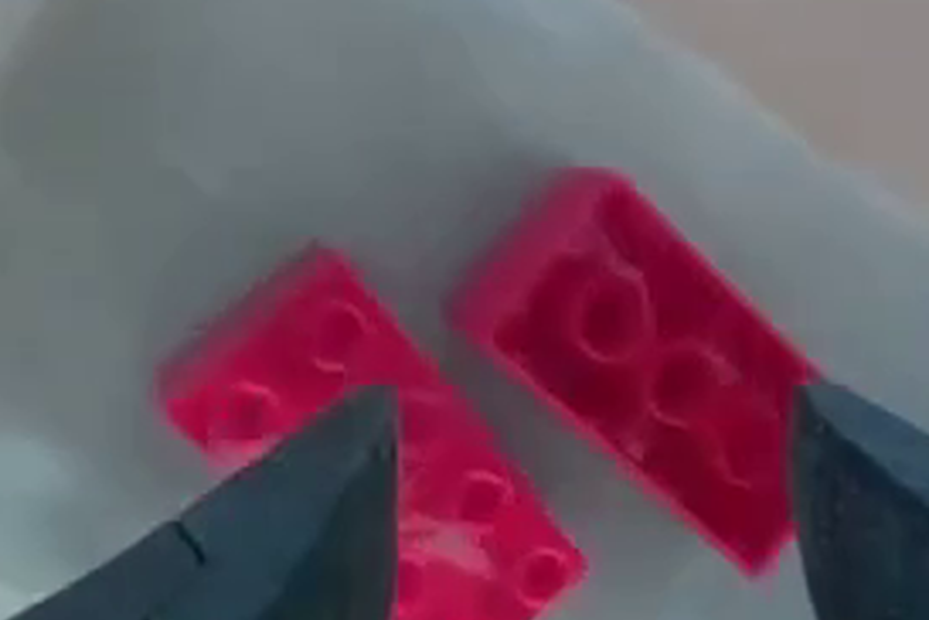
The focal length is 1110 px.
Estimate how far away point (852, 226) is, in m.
0.202
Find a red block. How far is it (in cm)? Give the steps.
Pixel: (597, 301)
Endpoints: (599, 444), (730, 291)
Size in the image = √((730 - 599)² + (444 - 291)²) = 201 px
Actual size ≈ 3.1 cm
Distance = focal length · actual size / size in the image = 1110 · 3.1 / 201 = 17.1 cm
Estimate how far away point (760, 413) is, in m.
0.174
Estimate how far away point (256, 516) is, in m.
0.076
